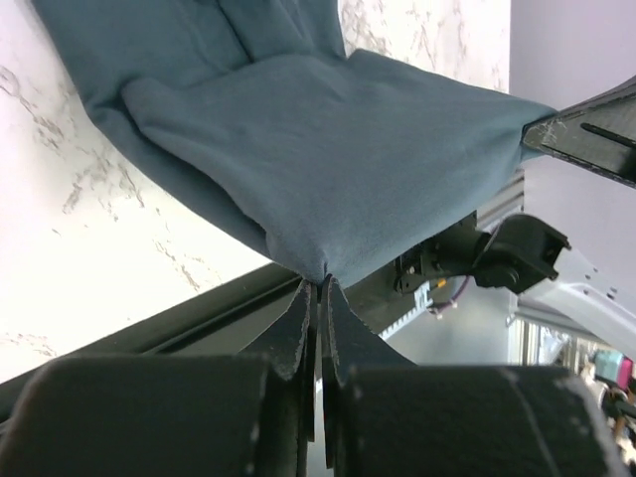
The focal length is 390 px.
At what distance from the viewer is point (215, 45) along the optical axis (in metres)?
0.281

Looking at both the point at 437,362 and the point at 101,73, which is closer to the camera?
the point at 101,73

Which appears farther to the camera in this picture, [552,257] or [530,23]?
[530,23]

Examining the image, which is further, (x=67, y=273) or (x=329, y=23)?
(x=329, y=23)

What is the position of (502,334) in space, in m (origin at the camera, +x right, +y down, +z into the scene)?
(0.360, 0.190, 0.779)

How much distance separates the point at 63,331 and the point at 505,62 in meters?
0.676

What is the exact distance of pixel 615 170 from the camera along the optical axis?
24.9 centimetres

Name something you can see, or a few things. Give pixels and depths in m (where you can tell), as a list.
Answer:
- worktop (79, 248): 0.251 m
- slate blue-grey t-shirt (328, 169)

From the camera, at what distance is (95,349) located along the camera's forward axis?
268mm

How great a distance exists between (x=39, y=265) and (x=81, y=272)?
0.024 m

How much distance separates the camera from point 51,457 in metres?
0.030

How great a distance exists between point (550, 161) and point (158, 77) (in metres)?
0.682

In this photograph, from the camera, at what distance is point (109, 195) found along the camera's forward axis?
0.845 ft

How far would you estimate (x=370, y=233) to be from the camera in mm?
159

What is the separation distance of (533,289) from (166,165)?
40.9 centimetres

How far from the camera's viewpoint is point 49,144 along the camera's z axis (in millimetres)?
231

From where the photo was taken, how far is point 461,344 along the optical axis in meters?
0.656

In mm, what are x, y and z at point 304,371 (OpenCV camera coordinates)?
(-3, 24, 70)
